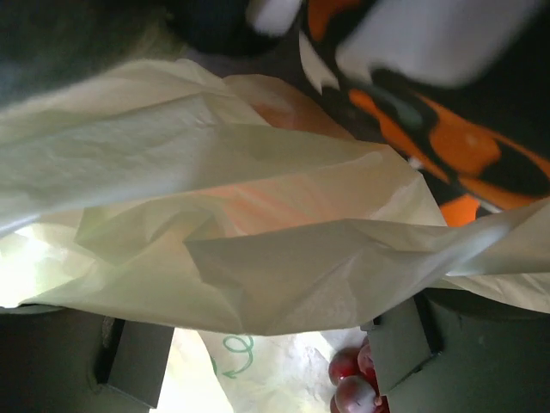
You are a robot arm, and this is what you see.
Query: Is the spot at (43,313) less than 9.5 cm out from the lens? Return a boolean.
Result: True
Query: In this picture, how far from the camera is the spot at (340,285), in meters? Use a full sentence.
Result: The spot at (340,285) is at a depth of 0.077 m.
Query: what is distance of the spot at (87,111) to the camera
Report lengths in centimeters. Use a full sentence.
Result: Seen from the camera, the spot at (87,111) lies at a depth of 10.7 cm.
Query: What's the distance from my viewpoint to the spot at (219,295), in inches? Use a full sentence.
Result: In camera coordinates, the spot at (219,295) has a depth of 3.0 in.
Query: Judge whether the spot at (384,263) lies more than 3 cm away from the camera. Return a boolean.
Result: True
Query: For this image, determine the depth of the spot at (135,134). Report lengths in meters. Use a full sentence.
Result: Along the camera's viewing axis, the spot at (135,134) is 0.094 m out.
